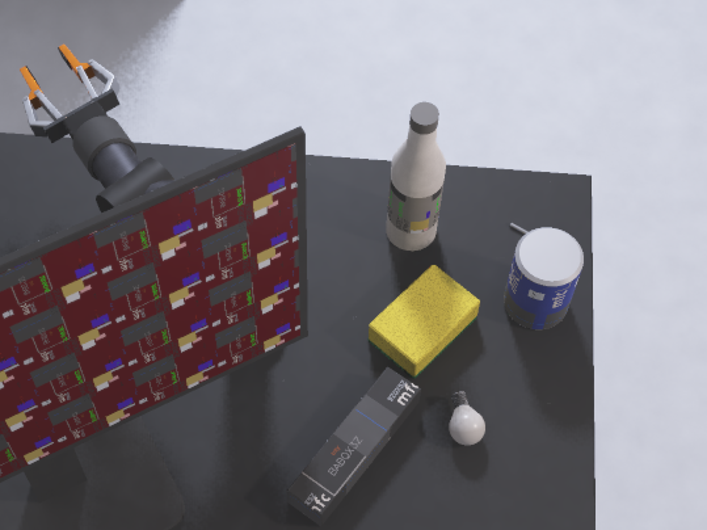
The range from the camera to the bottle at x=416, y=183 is 1.46 m.
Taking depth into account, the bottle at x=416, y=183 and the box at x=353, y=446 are 0.29 m apart.
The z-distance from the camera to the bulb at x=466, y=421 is 1.43 m.
